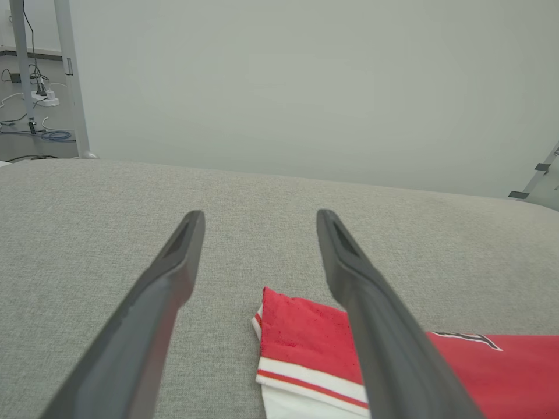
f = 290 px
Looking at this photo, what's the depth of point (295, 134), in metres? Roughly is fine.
~0.68 m.
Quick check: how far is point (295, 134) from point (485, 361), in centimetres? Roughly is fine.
~54 cm.
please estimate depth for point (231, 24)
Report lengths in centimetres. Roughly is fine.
~53 cm.
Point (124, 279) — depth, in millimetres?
~236 mm.
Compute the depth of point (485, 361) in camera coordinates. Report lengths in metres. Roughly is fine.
~0.26 m.
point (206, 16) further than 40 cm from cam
Yes.
